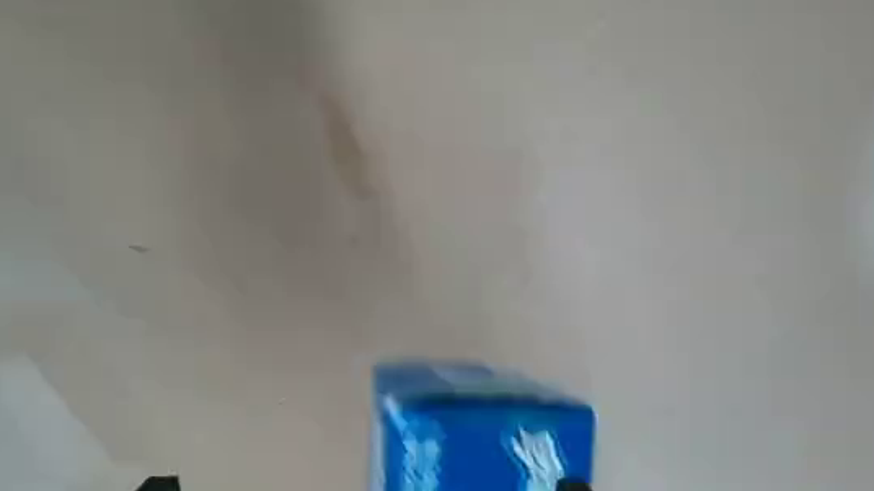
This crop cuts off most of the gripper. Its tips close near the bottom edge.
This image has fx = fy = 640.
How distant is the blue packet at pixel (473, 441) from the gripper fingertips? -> 1.9 in
